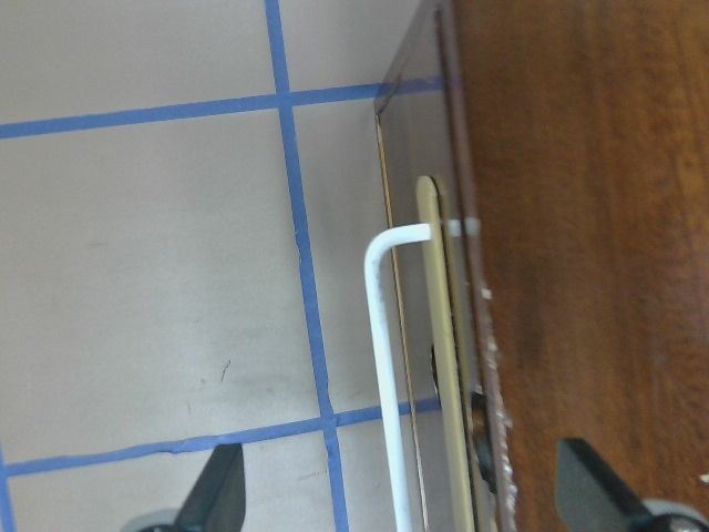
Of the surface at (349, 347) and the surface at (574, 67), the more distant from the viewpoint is the surface at (349, 347).
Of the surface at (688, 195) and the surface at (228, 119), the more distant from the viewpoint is the surface at (228, 119).
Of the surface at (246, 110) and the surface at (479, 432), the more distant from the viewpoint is the surface at (246, 110).
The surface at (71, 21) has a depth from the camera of 354mm.
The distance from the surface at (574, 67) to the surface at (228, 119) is 260mm.
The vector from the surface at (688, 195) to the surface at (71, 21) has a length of 387mm.
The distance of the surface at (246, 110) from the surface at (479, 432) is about 278mm.
